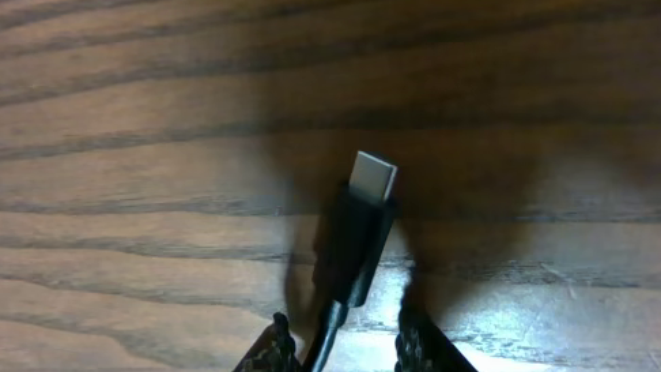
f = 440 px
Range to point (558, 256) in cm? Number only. 8.1
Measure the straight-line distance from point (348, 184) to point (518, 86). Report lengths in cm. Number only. 3.4
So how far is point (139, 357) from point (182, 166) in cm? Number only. 6.1
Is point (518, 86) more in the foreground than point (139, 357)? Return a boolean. True
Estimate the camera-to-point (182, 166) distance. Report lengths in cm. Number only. 9.1
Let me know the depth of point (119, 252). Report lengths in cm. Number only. 10.4
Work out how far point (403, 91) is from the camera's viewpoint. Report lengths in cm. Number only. 7.5
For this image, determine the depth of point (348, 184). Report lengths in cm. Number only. 8.4
